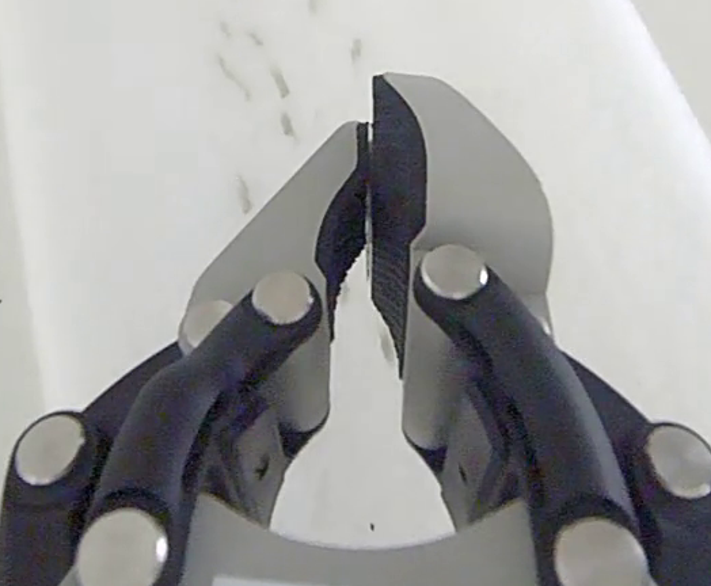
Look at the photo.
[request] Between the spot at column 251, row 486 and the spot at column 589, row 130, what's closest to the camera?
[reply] spot at column 251, row 486
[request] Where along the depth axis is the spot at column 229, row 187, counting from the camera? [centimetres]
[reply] 17
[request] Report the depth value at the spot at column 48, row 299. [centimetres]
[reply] 17
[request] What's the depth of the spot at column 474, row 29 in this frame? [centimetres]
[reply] 19
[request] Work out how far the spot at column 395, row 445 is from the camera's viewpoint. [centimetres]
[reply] 17
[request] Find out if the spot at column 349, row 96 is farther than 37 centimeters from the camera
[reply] No
